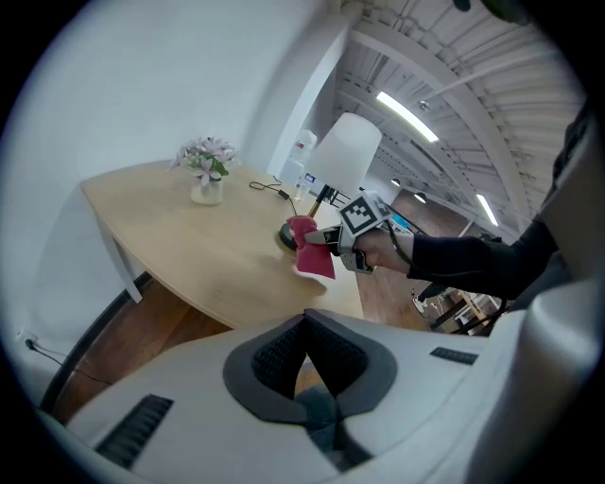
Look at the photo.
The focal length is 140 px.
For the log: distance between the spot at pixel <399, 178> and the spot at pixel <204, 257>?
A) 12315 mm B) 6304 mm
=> B)
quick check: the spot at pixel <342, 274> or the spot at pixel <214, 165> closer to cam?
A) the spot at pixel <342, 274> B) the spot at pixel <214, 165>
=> B)
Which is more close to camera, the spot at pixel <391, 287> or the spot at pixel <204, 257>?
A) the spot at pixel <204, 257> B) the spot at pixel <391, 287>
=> A)
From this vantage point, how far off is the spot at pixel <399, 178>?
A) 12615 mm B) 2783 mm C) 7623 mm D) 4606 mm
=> D)
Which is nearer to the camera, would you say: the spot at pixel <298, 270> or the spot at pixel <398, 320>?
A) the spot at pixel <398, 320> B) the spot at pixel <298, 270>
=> B)
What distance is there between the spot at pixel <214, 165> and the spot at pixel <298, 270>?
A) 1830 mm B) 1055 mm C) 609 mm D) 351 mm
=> D)
